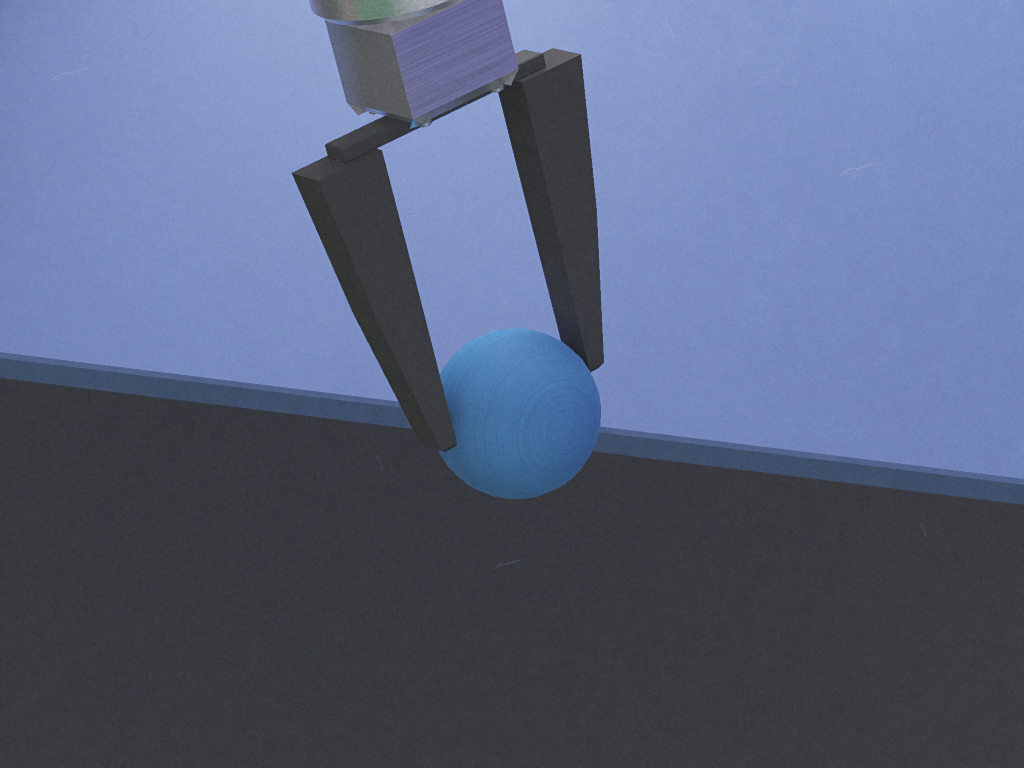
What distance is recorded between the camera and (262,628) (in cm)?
202.8

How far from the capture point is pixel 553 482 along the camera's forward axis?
1.210 meters

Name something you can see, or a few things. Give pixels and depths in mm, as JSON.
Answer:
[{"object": "ball", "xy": [519, 413], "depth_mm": 1190}]

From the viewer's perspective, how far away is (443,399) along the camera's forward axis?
3.908 feet

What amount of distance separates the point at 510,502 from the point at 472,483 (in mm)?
848

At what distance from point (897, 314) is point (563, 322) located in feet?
0.733

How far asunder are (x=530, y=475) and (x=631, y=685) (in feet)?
2.744

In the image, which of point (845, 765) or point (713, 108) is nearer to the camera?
point (713, 108)

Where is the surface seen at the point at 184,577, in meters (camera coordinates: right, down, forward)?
(-0.213, 0.126, 2.039)

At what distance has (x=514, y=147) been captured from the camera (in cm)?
120.4

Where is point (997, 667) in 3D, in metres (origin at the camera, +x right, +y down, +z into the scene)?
(0.314, 0.183, 2.027)

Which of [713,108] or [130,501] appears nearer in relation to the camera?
[713,108]

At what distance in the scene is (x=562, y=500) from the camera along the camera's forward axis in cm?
206.2

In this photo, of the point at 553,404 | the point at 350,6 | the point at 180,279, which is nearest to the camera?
the point at 350,6

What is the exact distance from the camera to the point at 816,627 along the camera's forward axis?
80.09 inches

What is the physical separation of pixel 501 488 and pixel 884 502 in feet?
2.932

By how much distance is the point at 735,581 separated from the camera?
2.044m

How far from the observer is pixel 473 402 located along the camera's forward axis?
3.920 feet
